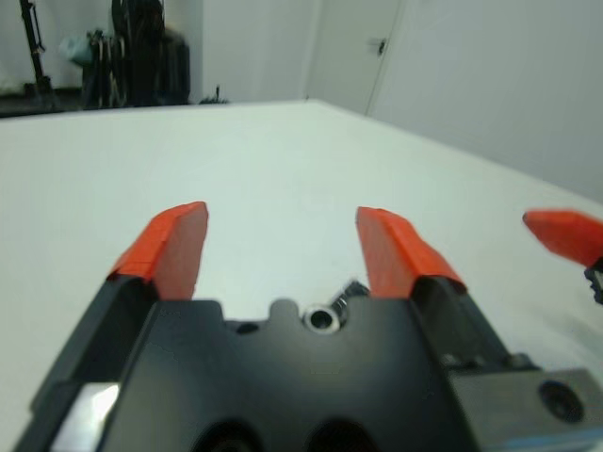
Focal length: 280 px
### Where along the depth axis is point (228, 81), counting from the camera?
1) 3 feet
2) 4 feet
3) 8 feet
3

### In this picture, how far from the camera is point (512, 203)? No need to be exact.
2 feet.

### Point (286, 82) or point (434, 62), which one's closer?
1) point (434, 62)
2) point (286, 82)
1

